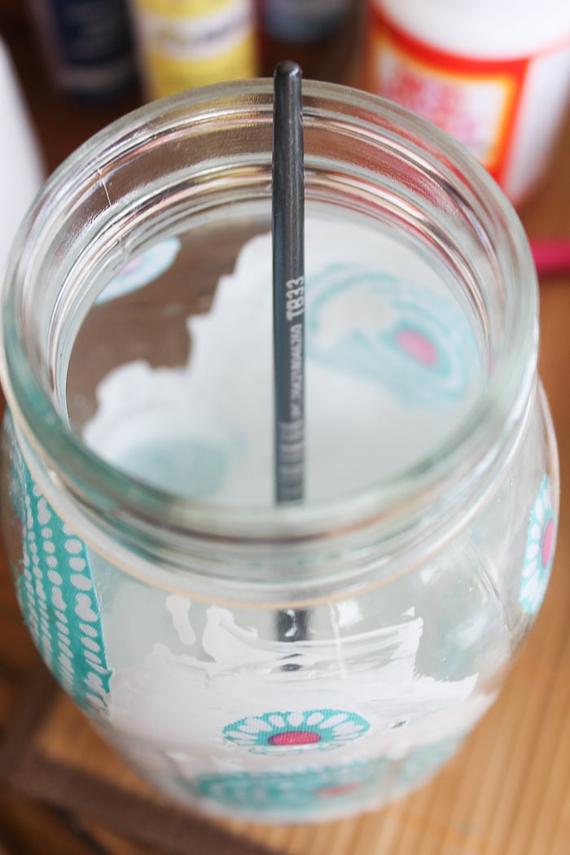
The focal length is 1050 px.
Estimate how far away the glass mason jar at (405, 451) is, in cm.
26.7
